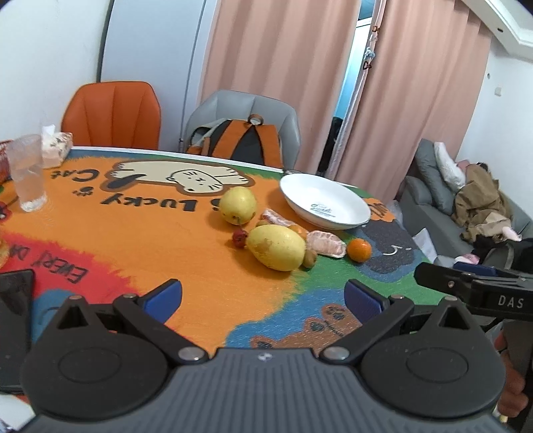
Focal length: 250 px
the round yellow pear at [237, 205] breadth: 6.4 cm
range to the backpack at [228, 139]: 86.8 cm
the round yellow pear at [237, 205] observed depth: 38.1 cm
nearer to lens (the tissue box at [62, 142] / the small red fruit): the small red fruit
